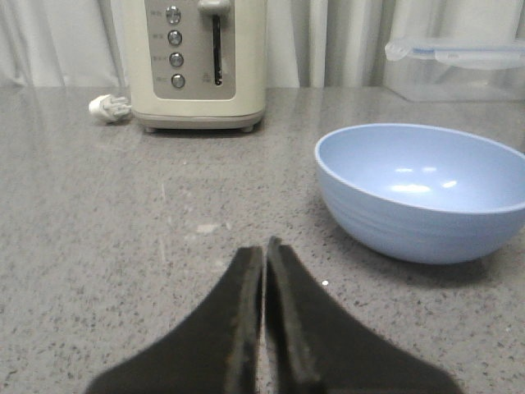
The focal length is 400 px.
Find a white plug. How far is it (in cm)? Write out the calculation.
Location: (110, 108)
Opposite edges: (109, 94), (109, 122)
Span in pixels = 122 - 94 = 28 px
Real span: about 3.3 cm
Distance from the camera = focal length * real span / span in pixels = 400 * 3.3 / 28 = 47.1 cm
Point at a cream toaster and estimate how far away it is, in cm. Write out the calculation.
Location: (195, 52)
Opposite edges: (128, 65), (265, 65)
Span in pixels = 265 - 128 = 137 px
Real span: about 14.0 cm
Distance from the camera = focal length * real span / span in pixels = 400 * 14.0 / 137 = 40.9 cm
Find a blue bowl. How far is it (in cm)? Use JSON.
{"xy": [429, 194], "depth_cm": 30.4}
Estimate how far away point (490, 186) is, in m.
0.273
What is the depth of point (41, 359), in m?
0.181
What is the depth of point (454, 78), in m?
0.568
